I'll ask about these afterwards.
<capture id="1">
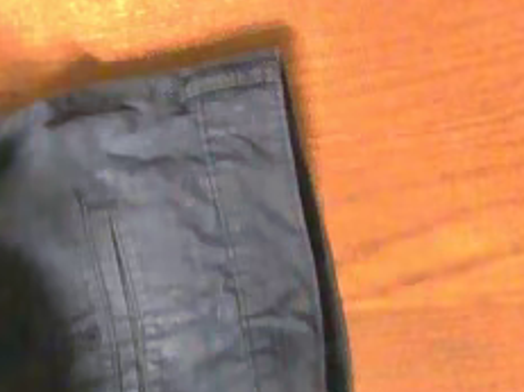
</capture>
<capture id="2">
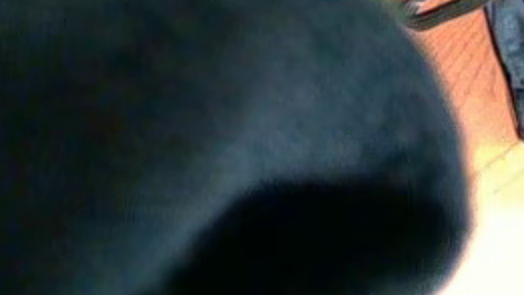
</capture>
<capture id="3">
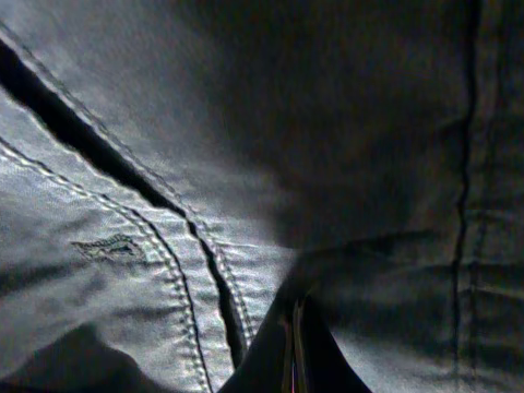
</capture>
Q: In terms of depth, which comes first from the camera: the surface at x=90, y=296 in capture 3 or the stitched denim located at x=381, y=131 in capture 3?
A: The stitched denim located at x=381, y=131 in capture 3.
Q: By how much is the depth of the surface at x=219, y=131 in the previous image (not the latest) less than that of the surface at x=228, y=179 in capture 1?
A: 31.1 cm.
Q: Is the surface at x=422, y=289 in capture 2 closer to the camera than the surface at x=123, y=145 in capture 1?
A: Yep.
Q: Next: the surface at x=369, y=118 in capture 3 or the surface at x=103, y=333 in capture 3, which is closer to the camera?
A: The surface at x=369, y=118 in capture 3.
